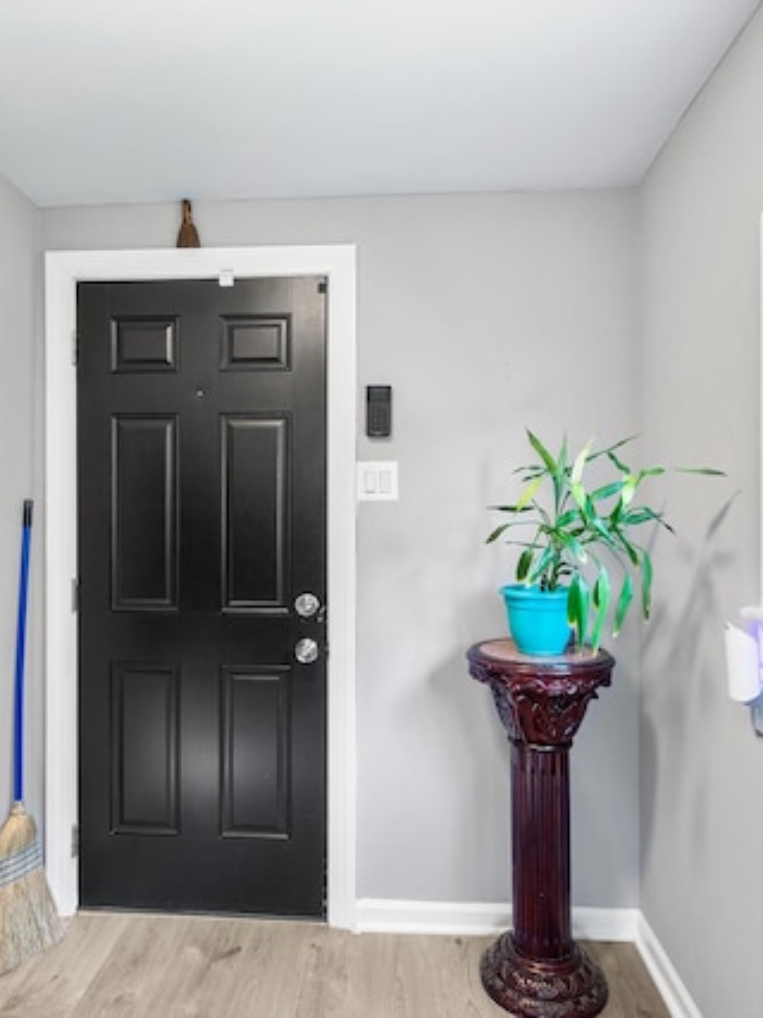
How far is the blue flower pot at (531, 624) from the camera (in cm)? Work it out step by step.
Endpoints: (536, 585), (536, 657)
Actual size: about 19.0 cm
Size in the image = 657 - 585 = 72 px
Focal length: about 720 px
Distance from the camera = focal length * actual size / size in the image = 720 * 19.0 / 72 = 190.0 cm
